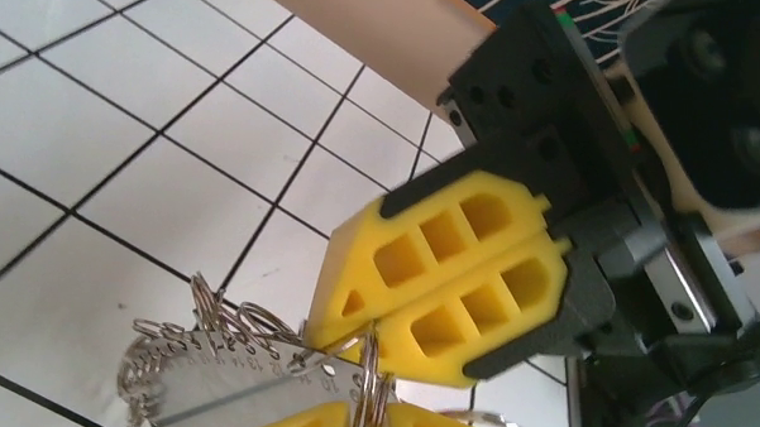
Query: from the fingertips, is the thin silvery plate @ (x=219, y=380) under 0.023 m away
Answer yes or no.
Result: No
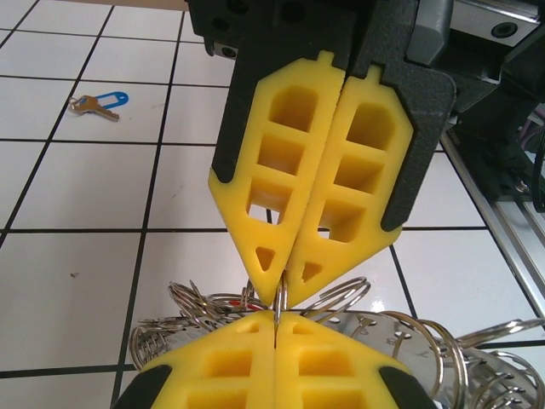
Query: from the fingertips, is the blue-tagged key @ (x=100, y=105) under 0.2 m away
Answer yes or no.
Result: No
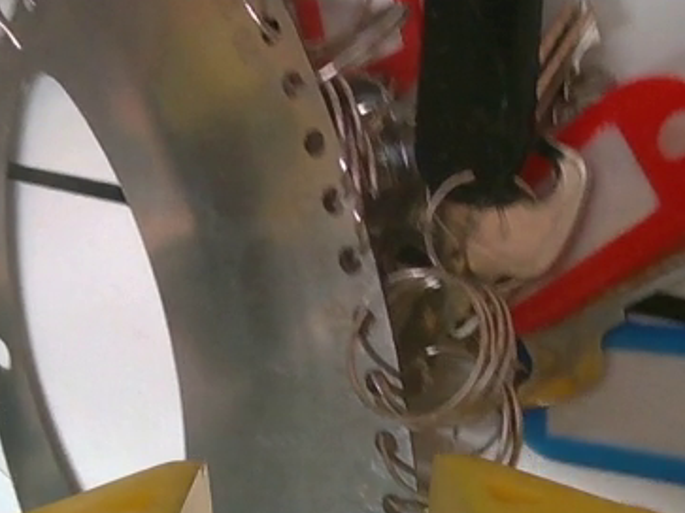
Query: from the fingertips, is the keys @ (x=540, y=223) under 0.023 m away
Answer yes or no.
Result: No
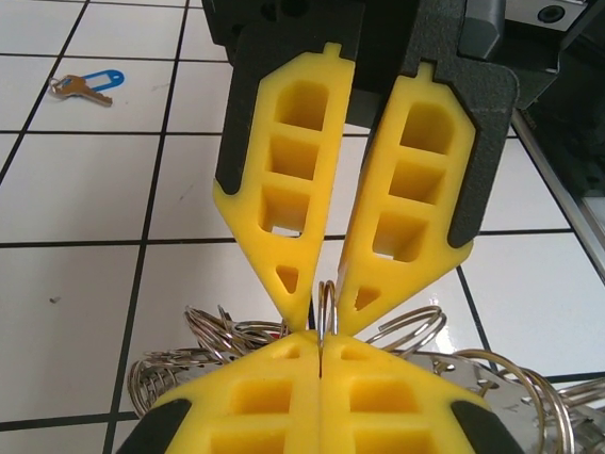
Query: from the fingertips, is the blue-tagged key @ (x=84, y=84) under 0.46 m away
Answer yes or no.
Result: Yes
